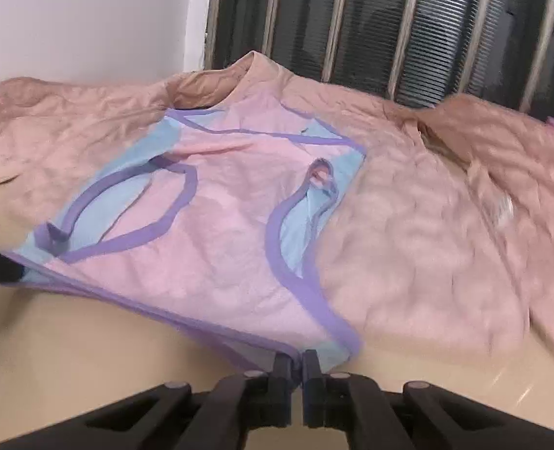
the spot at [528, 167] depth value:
44 centimetres
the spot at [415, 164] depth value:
51 centimetres
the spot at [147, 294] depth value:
23 centimetres
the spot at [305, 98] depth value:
67 centimetres
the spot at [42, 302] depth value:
22 centimetres
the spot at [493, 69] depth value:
62 centimetres
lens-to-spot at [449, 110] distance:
49 centimetres
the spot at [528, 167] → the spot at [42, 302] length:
59 centimetres
